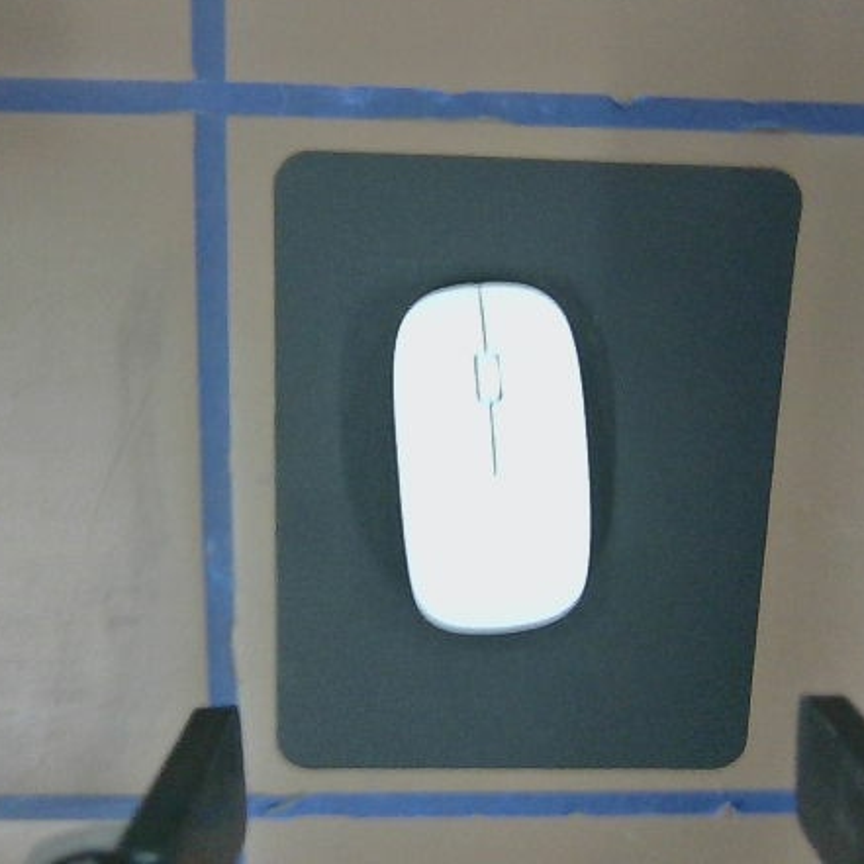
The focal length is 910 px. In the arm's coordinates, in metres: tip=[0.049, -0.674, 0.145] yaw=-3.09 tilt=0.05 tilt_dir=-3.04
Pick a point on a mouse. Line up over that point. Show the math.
Mouse: at (492, 461)
Going straight down, the gripper lands at: (469, 540)
Error right in the image ~ 0.007 m
Error up in the image ~ 0.025 m
Image right, in the arm's axes = (cos(yaw), sin(yaw)) = (cos(-3.09), sin(-3.09)) = (-0.999, -0.052)
Image up, in the arm's axes = (-sin(yaw), cos(yaw)) = (0.052, -0.999)
Move = error right * image right + error up * image up = 0.007 * (-0.999, -0.052) + 0.025 * (0.052, -0.999) = (-0.006, -0.025) m
Goal = tip + move = (0.049, -0.674) + (-0.006, -0.025) = (0.043, -0.699) m
Length of the move = sqrt((-0.006)**2 + (-0.025)**2) = 0.026 m
Lined up before the move (within 0.02 m)? 0.026 >= 0.02, so no
